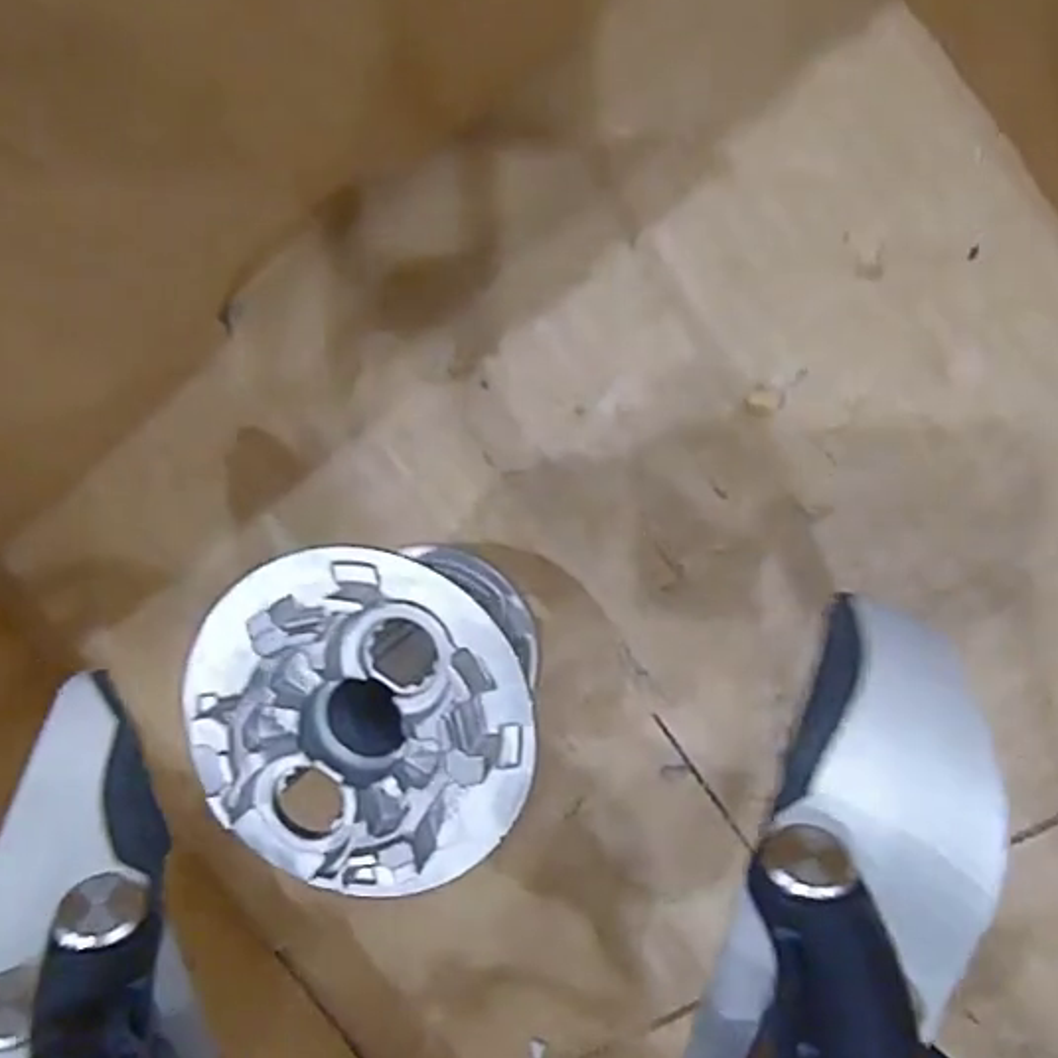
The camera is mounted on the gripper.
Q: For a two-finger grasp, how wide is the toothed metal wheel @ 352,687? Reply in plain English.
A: The span of the toothed metal wheel @ 352,687 from edge to edge is 57 mm.
